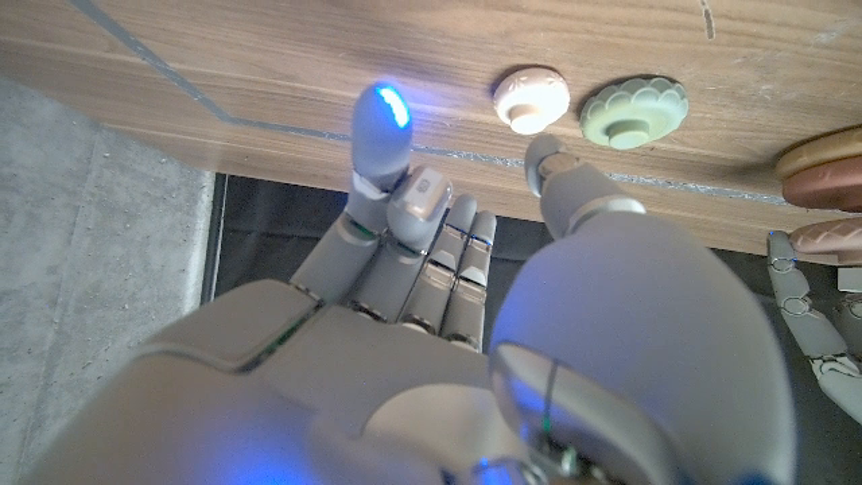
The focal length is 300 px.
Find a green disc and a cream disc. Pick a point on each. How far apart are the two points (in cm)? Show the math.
Green disc: at (633, 113), depth: about 19.3 cm
Cream disc: at (531, 99), depth: about 19.4 cm
Gap in the image plane: about 6.6 cm
Depth gap = 19.4 - 19.3 = 0.1 cm
Total distance = sqrt(gap in the image plane^2 + depth gap^2) = sqrt(6.6^2 + 0.1^2) = 6.6 cm
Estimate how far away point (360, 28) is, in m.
0.18
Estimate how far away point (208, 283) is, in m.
0.61
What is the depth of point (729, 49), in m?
0.16
